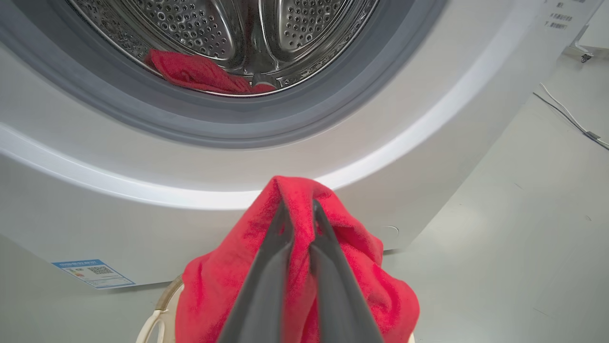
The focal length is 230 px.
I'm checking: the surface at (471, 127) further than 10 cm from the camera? Yes
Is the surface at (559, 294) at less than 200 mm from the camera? No
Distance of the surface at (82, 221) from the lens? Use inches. It's roughly 8.8 in from the lens.
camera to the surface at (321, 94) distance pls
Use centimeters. Roughly 19.6 cm.
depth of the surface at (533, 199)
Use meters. Somewhere near 0.573 m.
